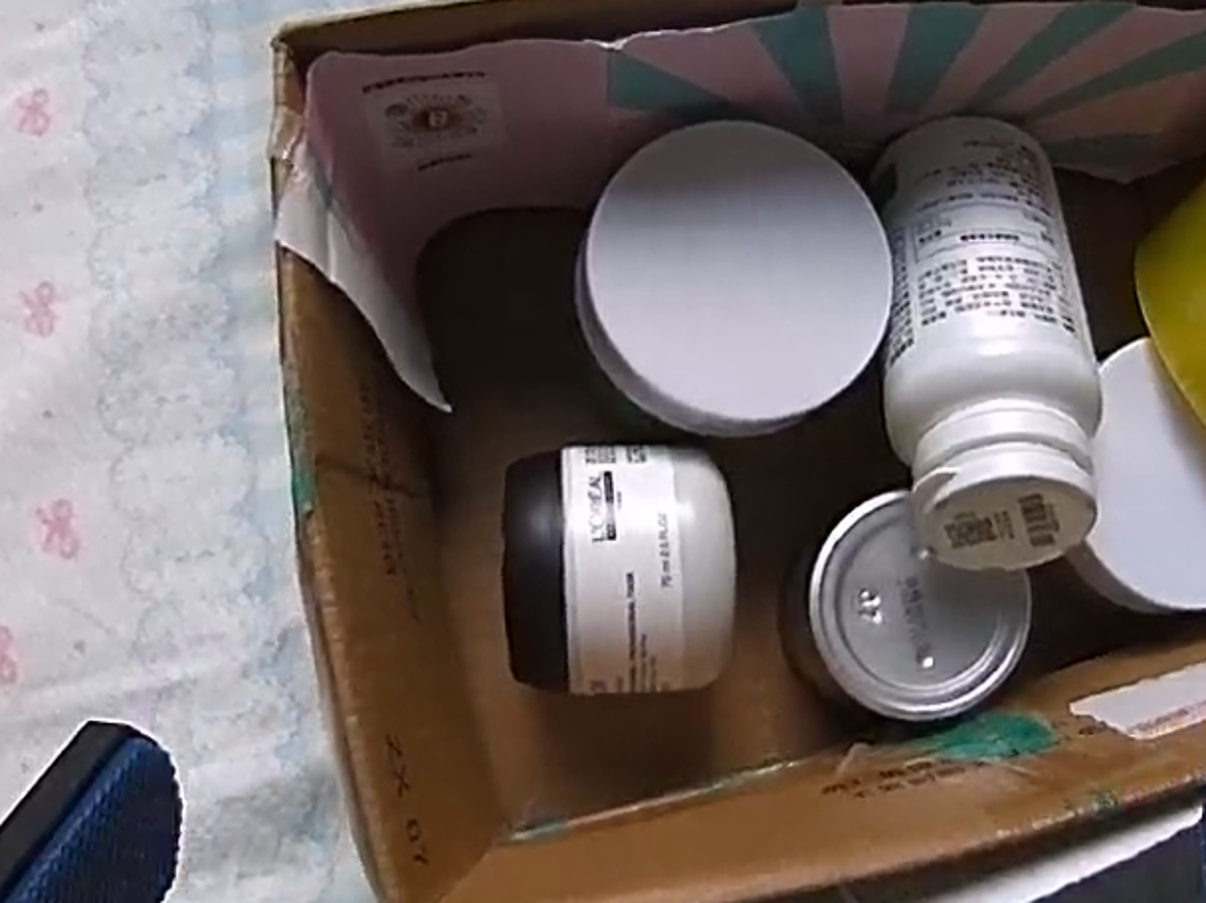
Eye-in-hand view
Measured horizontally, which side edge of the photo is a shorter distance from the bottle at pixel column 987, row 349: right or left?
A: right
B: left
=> A
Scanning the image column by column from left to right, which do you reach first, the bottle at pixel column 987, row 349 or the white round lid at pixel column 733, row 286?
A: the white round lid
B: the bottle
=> A
